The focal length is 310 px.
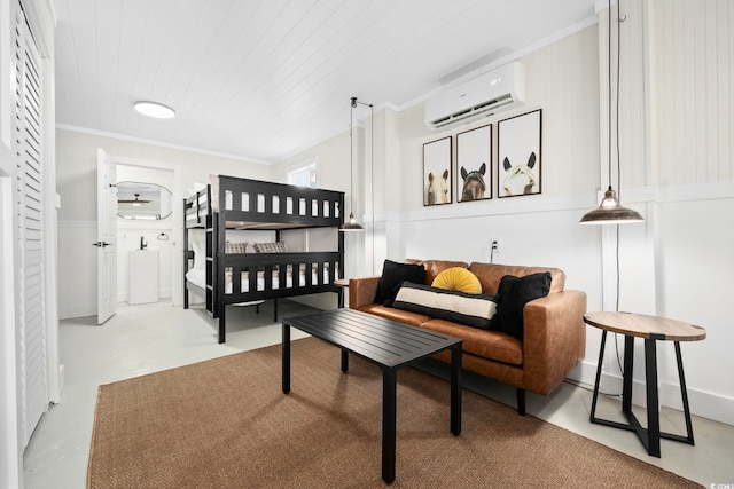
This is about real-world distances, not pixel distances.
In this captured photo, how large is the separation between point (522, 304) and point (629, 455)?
80 centimetres

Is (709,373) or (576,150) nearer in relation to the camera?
(709,373)

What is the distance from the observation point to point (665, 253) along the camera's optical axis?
1.87 meters

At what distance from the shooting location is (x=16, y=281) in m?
1.06

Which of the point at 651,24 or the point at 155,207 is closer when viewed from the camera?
the point at 651,24

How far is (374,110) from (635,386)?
337 centimetres

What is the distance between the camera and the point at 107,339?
10.2 feet

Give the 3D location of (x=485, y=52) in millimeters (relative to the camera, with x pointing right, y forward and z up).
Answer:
(963, 2492, 1563)

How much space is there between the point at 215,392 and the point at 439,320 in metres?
1.60

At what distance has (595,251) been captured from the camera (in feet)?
7.00

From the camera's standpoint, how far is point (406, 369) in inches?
94.2

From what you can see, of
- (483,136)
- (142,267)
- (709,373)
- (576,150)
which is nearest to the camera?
(709,373)

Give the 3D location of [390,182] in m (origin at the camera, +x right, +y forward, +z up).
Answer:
(0.27, 3.48, 0.70)

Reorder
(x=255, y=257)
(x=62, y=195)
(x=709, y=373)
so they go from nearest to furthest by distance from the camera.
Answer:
(x=709, y=373), (x=255, y=257), (x=62, y=195)

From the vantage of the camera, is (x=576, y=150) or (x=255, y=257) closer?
(x=576, y=150)

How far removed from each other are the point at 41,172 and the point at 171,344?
1847 millimetres

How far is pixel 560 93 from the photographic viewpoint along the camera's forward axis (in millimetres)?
2309

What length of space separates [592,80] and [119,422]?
3657 millimetres

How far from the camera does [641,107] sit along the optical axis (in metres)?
1.87

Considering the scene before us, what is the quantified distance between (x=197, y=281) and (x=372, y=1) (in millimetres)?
3654

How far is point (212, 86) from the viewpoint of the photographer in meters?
3.01

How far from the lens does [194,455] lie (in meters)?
1.42

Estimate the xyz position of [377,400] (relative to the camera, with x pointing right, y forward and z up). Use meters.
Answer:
(0.07, 1.89, -0.96)
